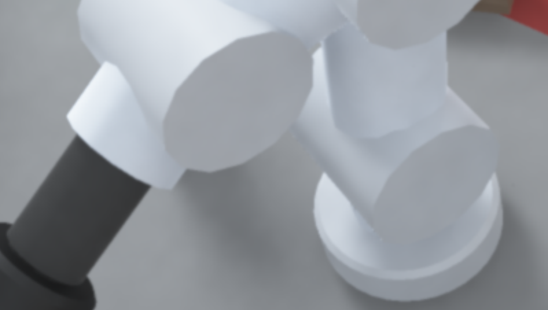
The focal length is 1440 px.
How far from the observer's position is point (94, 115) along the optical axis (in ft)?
2.51

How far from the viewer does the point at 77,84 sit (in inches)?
43.33

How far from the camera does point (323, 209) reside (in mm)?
943

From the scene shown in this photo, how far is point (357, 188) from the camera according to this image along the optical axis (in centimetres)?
84.0

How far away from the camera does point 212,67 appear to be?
72.3 centimetres

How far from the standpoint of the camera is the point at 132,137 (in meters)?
0.76

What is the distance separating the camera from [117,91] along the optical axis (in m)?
0.76

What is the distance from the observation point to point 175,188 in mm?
1023
